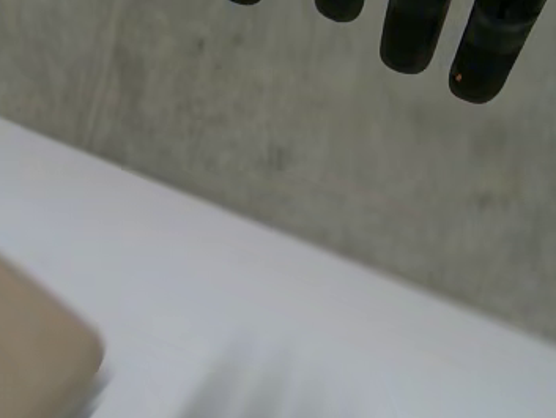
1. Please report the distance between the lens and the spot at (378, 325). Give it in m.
Roughly 0.521 m from the viewpoint.
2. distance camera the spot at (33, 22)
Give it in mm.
It's about 661 mm away.
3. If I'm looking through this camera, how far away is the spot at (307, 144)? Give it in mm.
The spot at (307, 144) sits about 633 mm away.
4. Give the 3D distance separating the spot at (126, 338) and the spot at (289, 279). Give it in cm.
Looks like 20.0 cm.
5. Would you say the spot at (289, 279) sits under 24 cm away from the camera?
No
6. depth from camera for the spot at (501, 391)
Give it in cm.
Approximately 48.6 cm.
